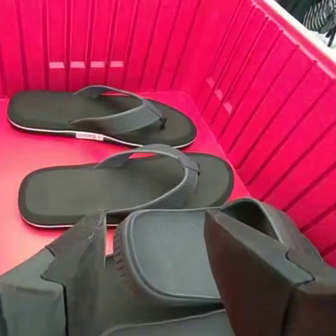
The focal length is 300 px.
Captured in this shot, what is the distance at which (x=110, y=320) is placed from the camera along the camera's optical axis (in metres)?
0.272

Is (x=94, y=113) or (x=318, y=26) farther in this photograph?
(x=318, y=26)

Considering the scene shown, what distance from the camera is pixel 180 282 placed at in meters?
0.236

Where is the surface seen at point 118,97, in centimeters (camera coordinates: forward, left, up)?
(47.8, 7.9, 11.2)

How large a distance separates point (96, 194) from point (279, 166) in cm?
23.5

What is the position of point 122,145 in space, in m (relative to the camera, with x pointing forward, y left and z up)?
(0.452, 0.069, 0.033)

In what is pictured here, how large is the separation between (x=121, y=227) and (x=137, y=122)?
0.220 m

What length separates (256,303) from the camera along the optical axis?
7.5 cm

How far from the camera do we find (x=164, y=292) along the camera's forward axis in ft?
0.728

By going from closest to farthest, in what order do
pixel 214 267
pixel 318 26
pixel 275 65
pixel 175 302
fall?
pixel 214 267 < pixel 175 302 < pixel 275 65 < pixel 318 26

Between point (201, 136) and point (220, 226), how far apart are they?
0.430 metres

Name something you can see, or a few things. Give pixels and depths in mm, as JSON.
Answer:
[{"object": "wide-strap slide", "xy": [188, 248], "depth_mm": 259}]

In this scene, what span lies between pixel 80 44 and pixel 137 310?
0.366m

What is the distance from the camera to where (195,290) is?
0.239 meters

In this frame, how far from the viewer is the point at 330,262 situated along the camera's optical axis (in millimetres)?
359

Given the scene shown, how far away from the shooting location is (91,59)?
1.503 feet

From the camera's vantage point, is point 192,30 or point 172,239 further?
point 192,30

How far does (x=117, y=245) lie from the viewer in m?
0.230
